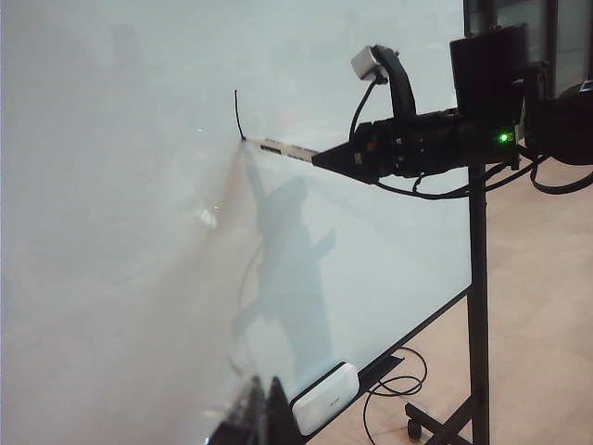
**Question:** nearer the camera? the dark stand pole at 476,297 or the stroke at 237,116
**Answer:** The stroke.

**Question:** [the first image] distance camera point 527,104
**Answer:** 34.2 cm.

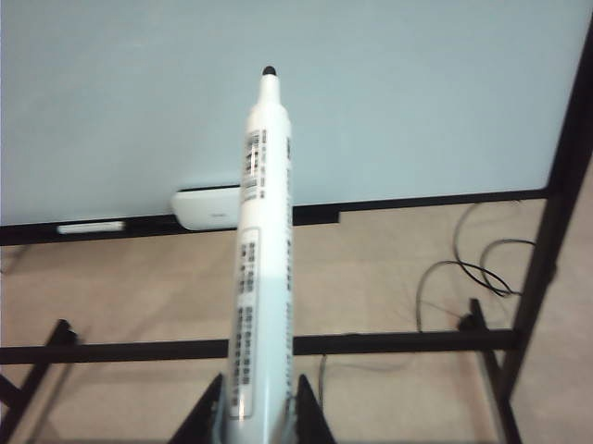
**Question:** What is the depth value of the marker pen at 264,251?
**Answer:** 10.4 cm.

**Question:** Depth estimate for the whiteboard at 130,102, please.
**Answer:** 52.3 cm.

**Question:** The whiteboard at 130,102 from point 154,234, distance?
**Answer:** 20.2 cm.

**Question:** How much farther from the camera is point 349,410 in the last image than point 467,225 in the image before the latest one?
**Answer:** 18.4 cm.

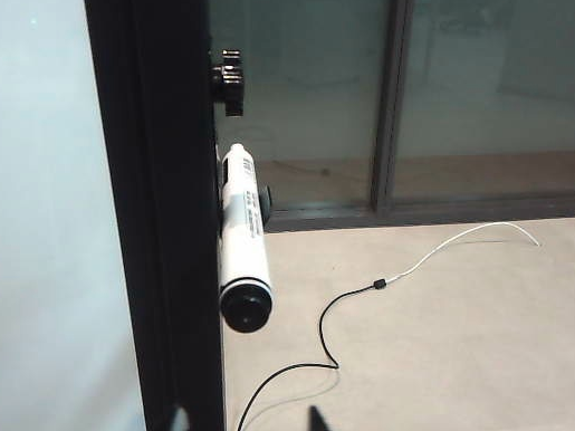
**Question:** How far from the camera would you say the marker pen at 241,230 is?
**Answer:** 17.5 cm.

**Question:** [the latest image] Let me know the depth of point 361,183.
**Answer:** 186.8 cm.

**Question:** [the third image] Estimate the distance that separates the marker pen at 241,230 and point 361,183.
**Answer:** 172.1 cm.

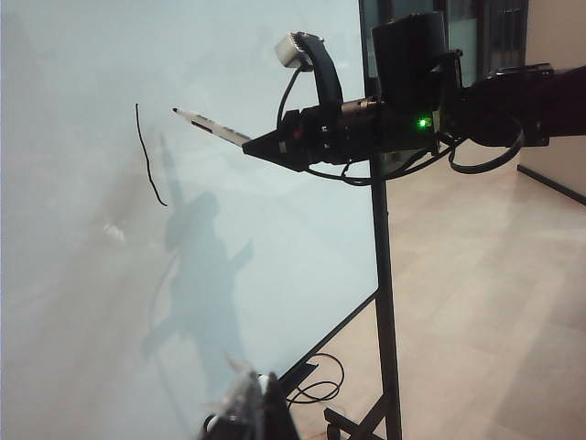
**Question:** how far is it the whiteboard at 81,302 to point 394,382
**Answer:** 89.4 cm.

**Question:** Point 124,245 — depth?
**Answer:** 50.6 cm.

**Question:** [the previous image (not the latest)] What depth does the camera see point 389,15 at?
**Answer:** 158.0 cm.

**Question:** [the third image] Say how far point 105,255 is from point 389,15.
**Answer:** 156.7 cm.

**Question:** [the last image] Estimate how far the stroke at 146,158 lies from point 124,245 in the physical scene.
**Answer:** 11.0 cm.

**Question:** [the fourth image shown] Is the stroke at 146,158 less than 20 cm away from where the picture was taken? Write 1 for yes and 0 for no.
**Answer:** 0

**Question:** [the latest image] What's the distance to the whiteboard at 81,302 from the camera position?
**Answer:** 48.0 cm.

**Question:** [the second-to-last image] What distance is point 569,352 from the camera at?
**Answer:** 139.9 cm.

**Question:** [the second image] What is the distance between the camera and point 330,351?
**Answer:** 84.6 cm.

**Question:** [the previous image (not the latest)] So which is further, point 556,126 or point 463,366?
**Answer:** Point 556,126.

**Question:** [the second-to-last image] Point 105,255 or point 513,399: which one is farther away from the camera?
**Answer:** Point 513,399.

